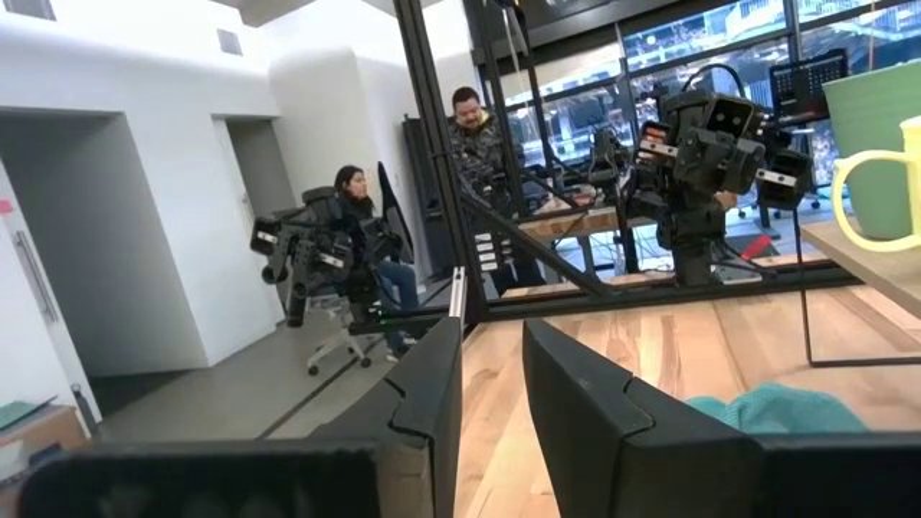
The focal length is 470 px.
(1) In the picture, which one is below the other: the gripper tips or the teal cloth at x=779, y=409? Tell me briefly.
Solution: The teal cloth at x=779, y=409 appears below the gripper tips in the picture.
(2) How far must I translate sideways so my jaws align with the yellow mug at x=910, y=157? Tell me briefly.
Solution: It comes to 0.24 metres to the right.
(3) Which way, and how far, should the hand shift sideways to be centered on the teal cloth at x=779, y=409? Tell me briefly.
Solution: Maybe 0.20 metres to the right.
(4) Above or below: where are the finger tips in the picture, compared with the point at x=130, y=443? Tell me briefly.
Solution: The finger tips appear above the point at x=130, y=443 in the picture.
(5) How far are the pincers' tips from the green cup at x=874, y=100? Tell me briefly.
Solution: Around 0.36 metres, I'd say.
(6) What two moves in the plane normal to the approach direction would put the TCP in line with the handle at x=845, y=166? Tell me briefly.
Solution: Shift it 0.21 metres to the right and 0.01 metres up.
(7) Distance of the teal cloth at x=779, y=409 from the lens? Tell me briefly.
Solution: It's roughly 0.31 metres from the lens.
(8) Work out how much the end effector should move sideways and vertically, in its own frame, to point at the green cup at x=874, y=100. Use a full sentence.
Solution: It's 0.27 metres to the right and 0.04 metres up in the gripper's frame.
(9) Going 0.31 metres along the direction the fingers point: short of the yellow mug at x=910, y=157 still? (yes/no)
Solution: no
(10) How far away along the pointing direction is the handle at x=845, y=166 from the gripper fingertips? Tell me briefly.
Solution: 0.17 metres along the approach axis.
